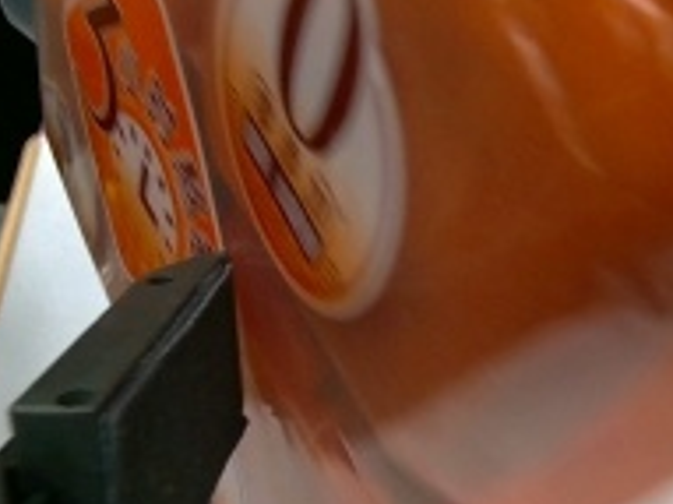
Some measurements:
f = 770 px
which one closer to camera, point x=47, y=170 or point x=89, y=421?
[A] point x=47, y=170
[B] point x=89, y=421
[B]
Could you estimate how far point x=315, y=82 is from the camera?
[A] 0.309 metres
[B] 0.169 metres
[C] 0.092 metres
[C]
How far back from point x=202, y=96 is point x=100, y=308 along the optical axis?
[A] 0.192 metres
[B] 0.375 metres
[A]
